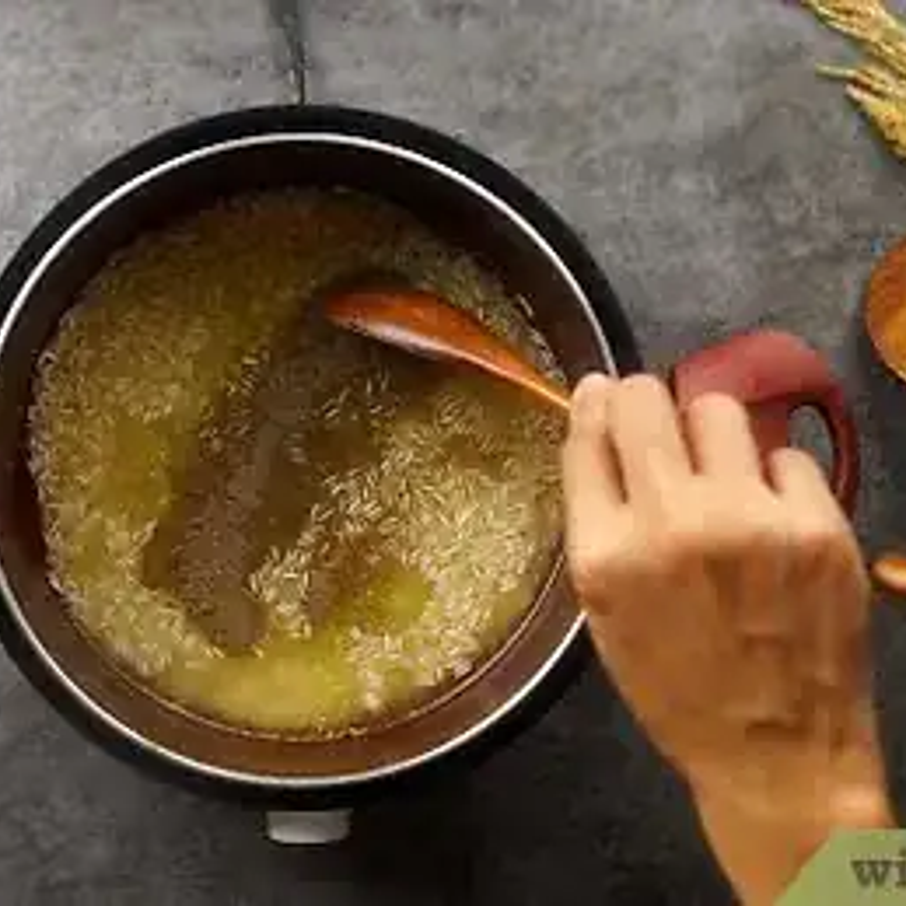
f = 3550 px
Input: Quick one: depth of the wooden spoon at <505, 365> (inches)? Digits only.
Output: 49.8
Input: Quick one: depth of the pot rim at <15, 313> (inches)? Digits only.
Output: 50.0
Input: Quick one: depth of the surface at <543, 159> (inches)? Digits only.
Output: 56.6
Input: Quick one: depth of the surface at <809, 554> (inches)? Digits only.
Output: 42.1
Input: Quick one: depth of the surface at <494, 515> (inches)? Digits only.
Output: 52.4
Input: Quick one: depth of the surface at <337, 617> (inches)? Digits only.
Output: 52.6
